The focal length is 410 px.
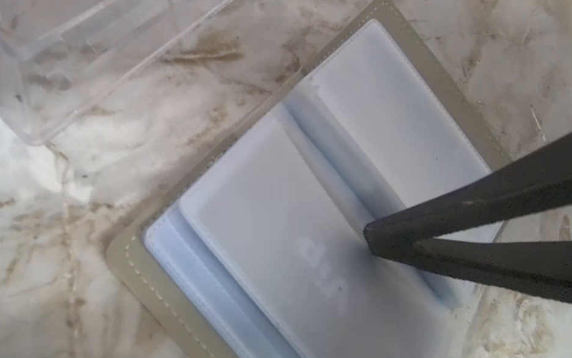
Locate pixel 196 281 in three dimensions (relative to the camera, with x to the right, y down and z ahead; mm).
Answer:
(-26, 27, 111)

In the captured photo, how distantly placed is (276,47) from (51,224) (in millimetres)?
106

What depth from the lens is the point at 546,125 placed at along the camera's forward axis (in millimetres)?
259

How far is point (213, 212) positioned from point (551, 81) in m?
0.241

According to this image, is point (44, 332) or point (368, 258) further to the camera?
point (368, 258)

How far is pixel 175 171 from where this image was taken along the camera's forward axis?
125 mm

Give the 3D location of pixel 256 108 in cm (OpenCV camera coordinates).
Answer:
(-1.2, -2.3, 15.2)

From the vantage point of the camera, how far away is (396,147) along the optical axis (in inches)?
6.57

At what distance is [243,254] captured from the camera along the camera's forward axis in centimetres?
11.4

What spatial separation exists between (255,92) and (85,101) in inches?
2.42

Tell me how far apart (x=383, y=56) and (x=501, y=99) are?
0.092m

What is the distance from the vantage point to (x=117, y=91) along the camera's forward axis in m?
0.123

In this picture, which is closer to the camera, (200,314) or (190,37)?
(200,314)

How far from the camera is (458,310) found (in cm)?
17.2

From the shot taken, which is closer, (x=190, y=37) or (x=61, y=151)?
(x=61, y=151)

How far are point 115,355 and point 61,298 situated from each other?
0.020 metres

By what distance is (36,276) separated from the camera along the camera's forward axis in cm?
9.3

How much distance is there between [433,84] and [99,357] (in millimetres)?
181

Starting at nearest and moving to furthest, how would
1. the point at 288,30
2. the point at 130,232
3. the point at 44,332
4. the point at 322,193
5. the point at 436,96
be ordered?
the point at 44,332, the point at 130,232, the point at 322,193, the point at 288,30, the point at 436,96

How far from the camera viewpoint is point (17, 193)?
9.7 cm

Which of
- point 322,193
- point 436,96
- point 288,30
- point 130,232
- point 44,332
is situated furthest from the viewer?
point 436,96

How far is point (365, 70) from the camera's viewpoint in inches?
6.75

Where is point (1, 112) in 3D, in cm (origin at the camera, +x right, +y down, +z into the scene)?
(-7.8, -1.7, 10.1)
